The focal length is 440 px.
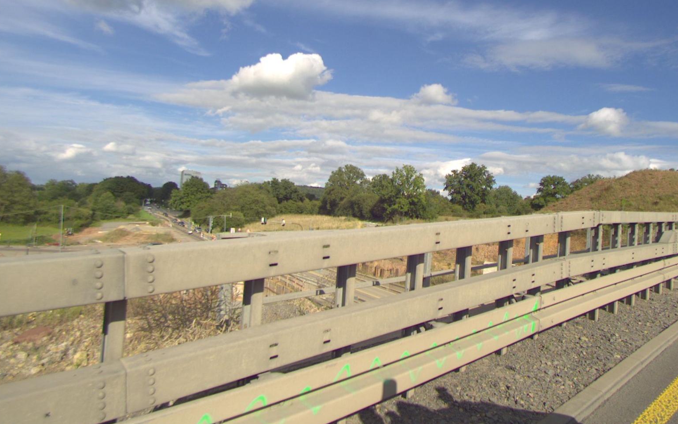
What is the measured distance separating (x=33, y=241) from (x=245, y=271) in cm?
3921

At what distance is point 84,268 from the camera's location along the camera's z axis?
169ft

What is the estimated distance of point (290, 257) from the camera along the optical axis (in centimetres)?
7477

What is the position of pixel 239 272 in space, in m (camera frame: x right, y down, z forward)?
(-11.76, 6.98, 53.01)

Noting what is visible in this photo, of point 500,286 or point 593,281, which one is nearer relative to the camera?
point 593,281

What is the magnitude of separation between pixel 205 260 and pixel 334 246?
19.8 metres

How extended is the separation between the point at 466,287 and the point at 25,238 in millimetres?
67473

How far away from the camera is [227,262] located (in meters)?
62.2

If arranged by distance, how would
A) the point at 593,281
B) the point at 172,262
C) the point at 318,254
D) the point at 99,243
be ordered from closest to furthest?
the point at 593,281 < the point at 172,262 < the point at 318,254 < the point at 99,243

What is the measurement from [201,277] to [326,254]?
22202mm

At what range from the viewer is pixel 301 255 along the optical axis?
7400 centimetres

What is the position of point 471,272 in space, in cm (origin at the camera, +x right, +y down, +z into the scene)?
(1473, 639, 4798)

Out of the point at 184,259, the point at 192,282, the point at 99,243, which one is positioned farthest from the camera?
the point at 99,243

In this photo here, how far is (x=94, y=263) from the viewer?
180ft

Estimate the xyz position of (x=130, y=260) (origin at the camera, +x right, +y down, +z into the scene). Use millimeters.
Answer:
(-25872, 5703, 55906)

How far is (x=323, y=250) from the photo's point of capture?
71.6 metres

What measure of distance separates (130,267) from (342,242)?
3203 centimetres

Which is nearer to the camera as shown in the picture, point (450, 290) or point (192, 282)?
point (450, 290)

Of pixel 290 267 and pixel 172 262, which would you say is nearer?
pixel 290 267

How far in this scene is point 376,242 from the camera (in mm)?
75945

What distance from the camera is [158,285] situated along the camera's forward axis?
48.9 m

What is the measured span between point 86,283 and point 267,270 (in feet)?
139

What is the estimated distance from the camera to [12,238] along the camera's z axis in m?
69.1
